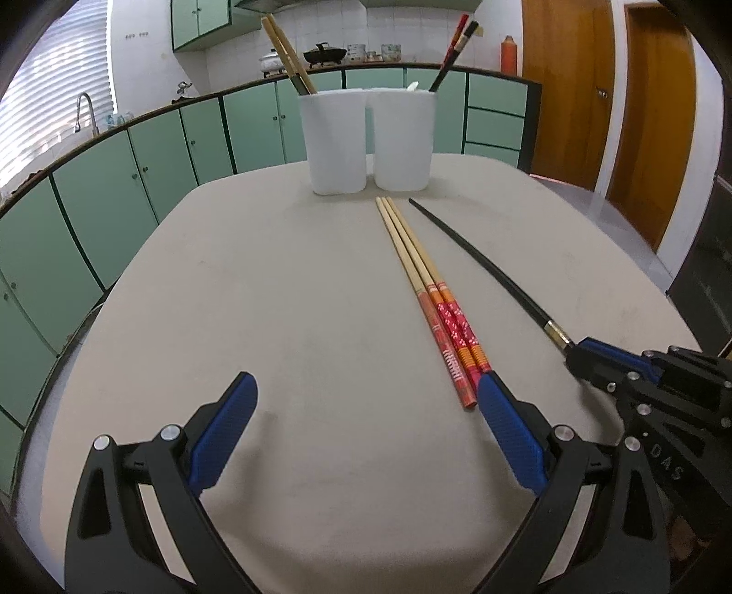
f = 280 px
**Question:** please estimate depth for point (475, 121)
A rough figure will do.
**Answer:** Maybe 1364 mm.

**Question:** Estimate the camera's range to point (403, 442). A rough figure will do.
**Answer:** Estimated at 114 mm.

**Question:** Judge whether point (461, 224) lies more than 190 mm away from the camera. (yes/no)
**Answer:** yes

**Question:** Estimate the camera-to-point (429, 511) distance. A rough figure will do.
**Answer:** About 89 mm from the camera.

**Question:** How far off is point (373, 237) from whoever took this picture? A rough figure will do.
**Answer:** Its depth is about 237 mm.

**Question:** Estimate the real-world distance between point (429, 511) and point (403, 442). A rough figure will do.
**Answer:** ~35 mm

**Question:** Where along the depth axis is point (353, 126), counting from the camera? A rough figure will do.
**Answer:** Roughly 256 mm.

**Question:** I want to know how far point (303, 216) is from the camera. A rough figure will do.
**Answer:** The camera is 274 mm from point (303, 216).

